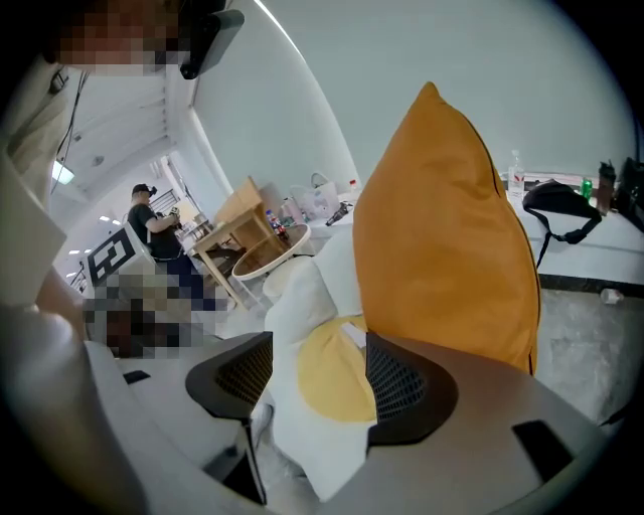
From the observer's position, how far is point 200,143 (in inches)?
55.44

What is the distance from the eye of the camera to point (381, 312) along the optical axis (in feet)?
0.801

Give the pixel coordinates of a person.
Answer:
(150, 226)

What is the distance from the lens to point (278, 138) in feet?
3.366

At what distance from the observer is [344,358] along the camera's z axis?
16.77 inches

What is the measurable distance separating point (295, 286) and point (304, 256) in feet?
1.936

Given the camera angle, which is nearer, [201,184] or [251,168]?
[251,168]

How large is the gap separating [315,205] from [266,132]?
78.3 cm

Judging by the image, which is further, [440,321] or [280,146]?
[280,146]

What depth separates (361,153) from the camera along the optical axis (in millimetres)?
728

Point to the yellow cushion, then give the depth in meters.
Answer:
(332, 373), 0.404 meters

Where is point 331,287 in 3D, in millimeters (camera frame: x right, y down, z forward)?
(55, 122, 619)

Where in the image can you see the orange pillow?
(443, 242)

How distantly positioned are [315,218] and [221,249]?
961mm

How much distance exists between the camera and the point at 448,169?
0.132m

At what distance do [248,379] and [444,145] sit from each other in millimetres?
282

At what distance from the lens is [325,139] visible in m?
0.881

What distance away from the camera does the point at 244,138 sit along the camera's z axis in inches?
45.84

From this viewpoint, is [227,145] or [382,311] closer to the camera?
[382,311]

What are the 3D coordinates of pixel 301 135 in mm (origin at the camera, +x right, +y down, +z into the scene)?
(-121, -887, 933)
